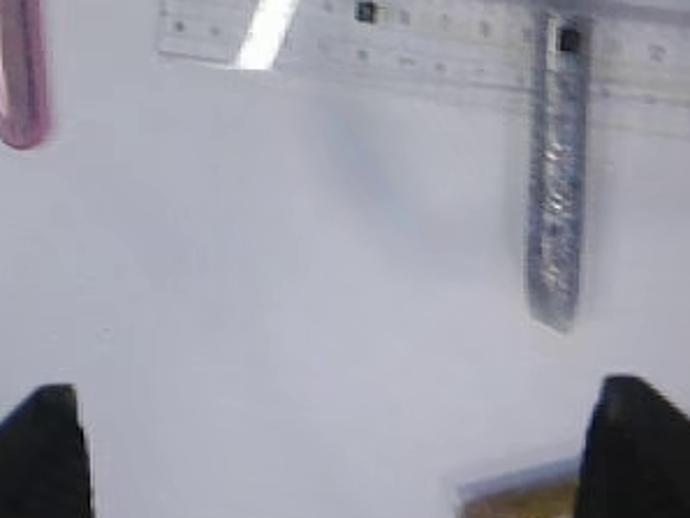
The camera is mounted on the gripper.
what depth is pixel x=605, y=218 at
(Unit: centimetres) 28.6
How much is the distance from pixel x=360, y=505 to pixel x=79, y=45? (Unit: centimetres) 14.5
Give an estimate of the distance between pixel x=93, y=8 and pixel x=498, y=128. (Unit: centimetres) 11.1
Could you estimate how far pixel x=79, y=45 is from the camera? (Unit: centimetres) 29.9
